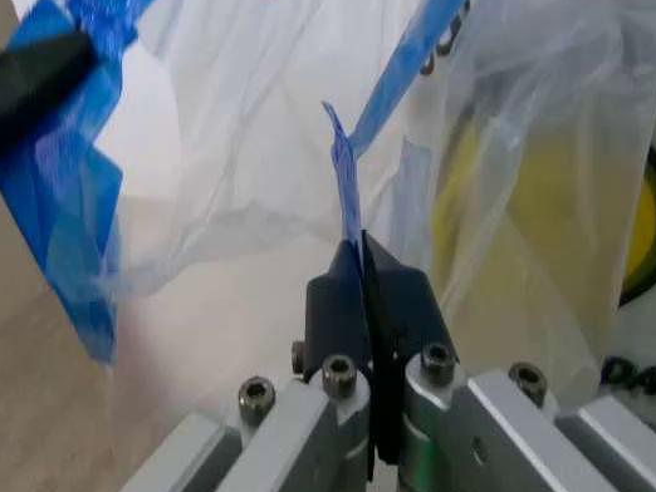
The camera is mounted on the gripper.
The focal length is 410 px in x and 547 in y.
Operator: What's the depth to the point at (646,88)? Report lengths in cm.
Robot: 21.5
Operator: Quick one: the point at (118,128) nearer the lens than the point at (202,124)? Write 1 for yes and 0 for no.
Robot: 0
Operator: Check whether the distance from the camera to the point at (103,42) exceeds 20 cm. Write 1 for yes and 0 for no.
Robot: 0
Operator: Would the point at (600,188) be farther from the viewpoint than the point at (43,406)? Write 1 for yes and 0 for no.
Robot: 0
